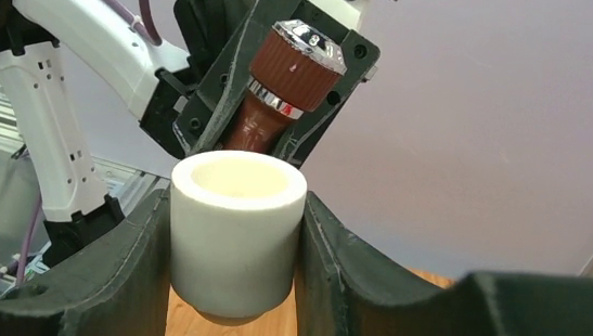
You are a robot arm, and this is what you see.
Give me the depth of the surface at (521, 74). In m, please. Roughly is fine.
about 0.71 m
Give me the depth of the surface at (146, 295). In m, please. Roughly is fine.
about 0.09 m
Give me the depth of the surface at (579, 199). In m, please. Roughly is fine.
about 0.80 m
Give me the depth of the surface at (285, 127). In m, please. Roughly is fine.
about 0.21 m
Give me the depth of the surface at (207, 95). In m, please. Roughly is fine.
about 0.25 m
